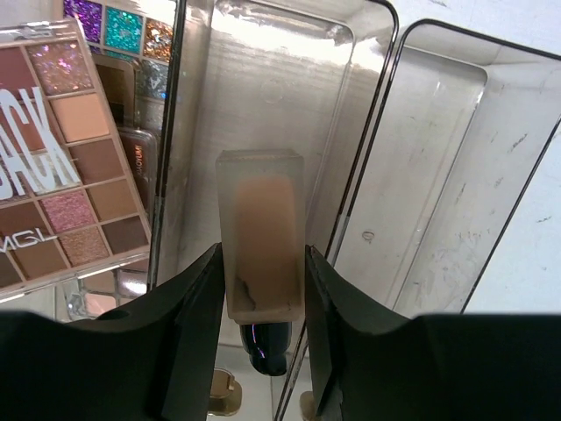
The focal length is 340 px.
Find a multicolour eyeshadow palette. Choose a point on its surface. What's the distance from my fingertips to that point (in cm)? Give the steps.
Where the fingertips would meet: pixel (266, 254), depth ~ 14.9 cm
Multicolour eyeshadow palette: pixel (73, 215), depth ~ 15.1 cm
Forward = object depth - fingertip depth = 15.1 - 14.9 = 0.2 cm
Right of the fingertips ~ -8.5 cm
Down from the fingertips ~ -1.7 cm
Distance = sqrt(forward**2 + right**2 + down**2) = sqrt(0.2**2 + (-8.5)**2 + (-1.7)**2) = 8.7 cm
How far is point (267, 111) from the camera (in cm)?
19.3
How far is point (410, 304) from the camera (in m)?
0.25
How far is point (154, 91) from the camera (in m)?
0.18
